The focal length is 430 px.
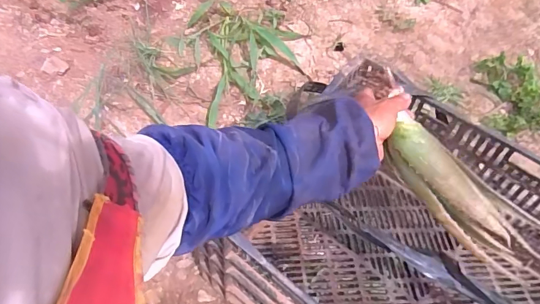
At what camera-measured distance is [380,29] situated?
97.1 cm

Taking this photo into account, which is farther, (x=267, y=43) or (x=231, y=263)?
(x=267, y=43)

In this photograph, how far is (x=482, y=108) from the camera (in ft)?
2.763

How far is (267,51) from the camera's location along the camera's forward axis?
954 millimetres

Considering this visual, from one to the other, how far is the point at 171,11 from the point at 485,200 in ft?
2.854

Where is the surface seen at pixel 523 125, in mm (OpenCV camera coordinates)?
(469, -50, 807)

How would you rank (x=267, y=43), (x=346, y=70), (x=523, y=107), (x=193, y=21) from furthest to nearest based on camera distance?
(x=193, y=21) → (x=267, y=43) → (x=523, y=107) → (x=346, y=70)

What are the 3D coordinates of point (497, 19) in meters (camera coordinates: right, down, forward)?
(0.515, -0.300, 0.979)

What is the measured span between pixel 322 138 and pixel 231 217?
0.113 meters

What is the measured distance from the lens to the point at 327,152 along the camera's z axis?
16.24 inches

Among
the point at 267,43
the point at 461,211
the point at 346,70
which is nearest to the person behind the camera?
the point at 461,211

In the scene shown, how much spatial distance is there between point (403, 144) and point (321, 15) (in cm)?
61.0

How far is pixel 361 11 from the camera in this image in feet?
3.325

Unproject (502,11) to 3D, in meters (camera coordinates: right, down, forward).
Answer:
(0.537, -0.323, 0.995)

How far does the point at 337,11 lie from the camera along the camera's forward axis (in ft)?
3.338

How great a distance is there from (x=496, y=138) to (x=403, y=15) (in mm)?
519

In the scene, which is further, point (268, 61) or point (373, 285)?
point (268, 61)

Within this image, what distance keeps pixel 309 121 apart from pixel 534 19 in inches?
32.40

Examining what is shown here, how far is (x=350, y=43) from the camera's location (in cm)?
94.7

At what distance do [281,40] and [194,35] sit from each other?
21.2 centimetres

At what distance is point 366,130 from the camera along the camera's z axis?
0.418 m

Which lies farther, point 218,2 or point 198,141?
point 218,2

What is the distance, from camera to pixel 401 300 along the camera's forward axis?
0.631 metres
